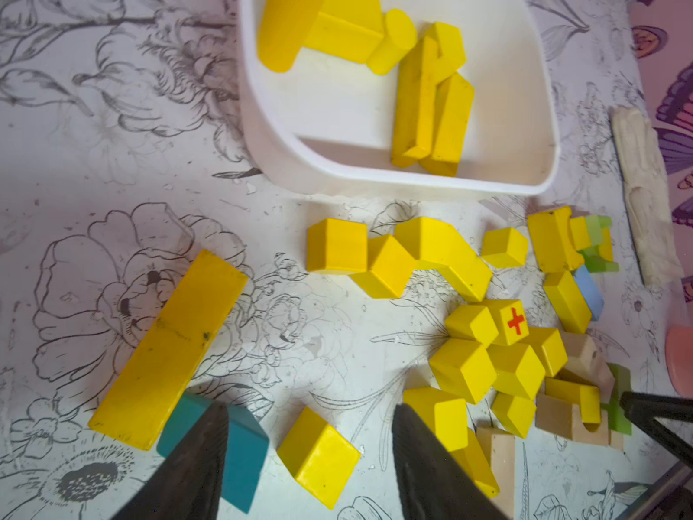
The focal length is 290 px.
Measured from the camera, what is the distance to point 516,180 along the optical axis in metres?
0.26

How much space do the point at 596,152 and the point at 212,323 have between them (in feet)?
1.74

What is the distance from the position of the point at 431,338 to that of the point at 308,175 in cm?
16.6

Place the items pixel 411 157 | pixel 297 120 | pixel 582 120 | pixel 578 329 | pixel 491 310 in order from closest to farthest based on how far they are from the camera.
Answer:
pixel 297 120 → pixel 411 157 → pixel 491 310 → pixel 578 329 → pixel 582 120

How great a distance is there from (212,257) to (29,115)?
11.1 centimetres

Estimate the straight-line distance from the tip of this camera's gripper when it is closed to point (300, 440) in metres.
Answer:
0.09

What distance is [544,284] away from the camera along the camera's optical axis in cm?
33.4

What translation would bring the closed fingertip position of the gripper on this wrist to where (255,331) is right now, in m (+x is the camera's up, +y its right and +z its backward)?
(0.008, -0.045, -0.079)

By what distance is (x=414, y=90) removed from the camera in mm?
236

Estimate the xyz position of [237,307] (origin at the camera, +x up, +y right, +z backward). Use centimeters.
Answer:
(-2.7, -6.6, -17.0)

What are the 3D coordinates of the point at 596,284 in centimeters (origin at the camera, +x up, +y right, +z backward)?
(-2.8, 30.1, -39.5)

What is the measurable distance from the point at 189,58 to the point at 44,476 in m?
0.22

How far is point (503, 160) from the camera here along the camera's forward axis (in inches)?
10.79

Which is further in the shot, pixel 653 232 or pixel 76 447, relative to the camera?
pixel 653 232

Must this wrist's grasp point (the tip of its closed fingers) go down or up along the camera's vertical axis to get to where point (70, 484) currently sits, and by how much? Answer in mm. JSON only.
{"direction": "down", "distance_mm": 49}

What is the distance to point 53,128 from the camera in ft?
0.43

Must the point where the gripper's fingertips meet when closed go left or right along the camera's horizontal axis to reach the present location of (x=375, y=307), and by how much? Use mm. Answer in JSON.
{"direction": "right", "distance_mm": 31}

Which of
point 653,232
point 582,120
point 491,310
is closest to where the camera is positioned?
point 491,310

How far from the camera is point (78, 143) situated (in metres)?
0.14

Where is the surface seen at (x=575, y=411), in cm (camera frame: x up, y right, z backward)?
(-12.4, 19.8, -28.3)

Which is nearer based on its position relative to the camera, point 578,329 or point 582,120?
point 578,329

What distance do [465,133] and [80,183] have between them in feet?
1.00

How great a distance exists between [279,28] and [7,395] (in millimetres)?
222

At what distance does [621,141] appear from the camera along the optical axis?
1.533 ft

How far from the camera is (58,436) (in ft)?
0.40

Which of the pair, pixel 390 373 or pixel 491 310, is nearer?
pixel 390 373

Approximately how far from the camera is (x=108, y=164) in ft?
0.47
